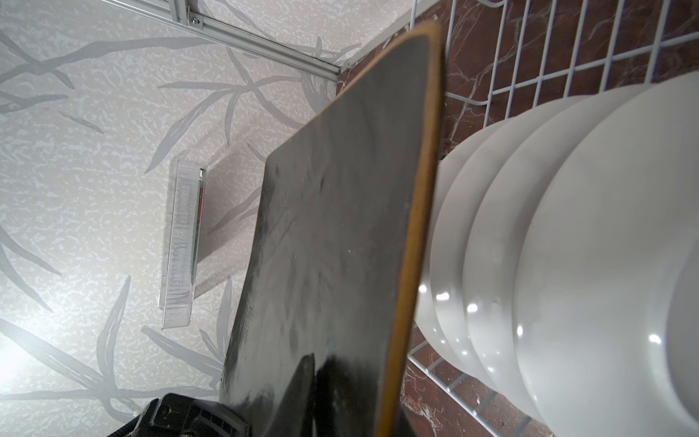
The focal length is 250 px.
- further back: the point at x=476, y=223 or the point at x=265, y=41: point at x=265, y=41
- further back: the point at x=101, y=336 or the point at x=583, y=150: point at x=101, y=336
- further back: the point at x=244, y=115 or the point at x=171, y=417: point at x=244, y=115
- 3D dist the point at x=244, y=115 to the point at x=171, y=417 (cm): 64.8
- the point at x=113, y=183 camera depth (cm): 55.0
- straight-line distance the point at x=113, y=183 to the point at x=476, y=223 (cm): 73.4
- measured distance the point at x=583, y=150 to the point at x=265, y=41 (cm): 73.0
